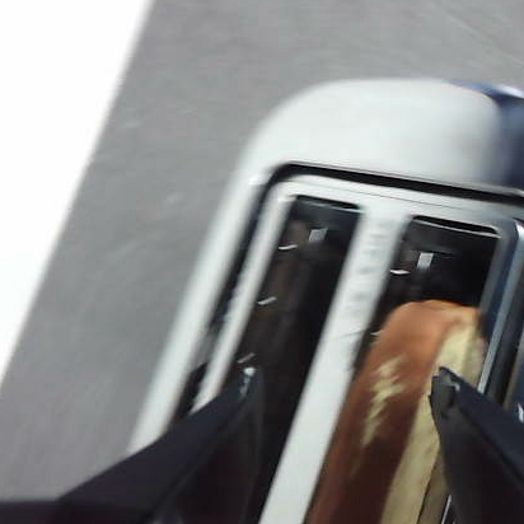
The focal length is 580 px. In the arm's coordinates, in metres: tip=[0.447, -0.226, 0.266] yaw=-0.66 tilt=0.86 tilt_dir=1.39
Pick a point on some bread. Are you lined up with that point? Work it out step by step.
Bread: at (380, 462)
Where the gripper would land if it went straight down: (428, 414)
Gap right in the picture: about -0.018 m
Gap up in the picture: about -0.013 m
Picture right, in the arm's axes = (cos(yaw), sin(yaw)) = (cos(-0.66), sin(-0.66)) = (0.790, -0.613)
Picture up, in the arm's axes = (-sin(yaw), cos(yaw)) = (0.613, 0.790)
Move = gap right * picture right + gap up * picture up = -0.018 * (0.790, -0.613) + (-0.013) * (0.613, 0.790) = (-0.022, 0.001) m
New position = tip + move = (0.447, -0.226) + (-0.022, 0.001) = (0.425, -0.225) m
Distance to move = sqrt((-0.022)^2 + 0.001^2) = 0.022 m
Lined up (within 0.02 m)? 0.022 >= 0.02, so no
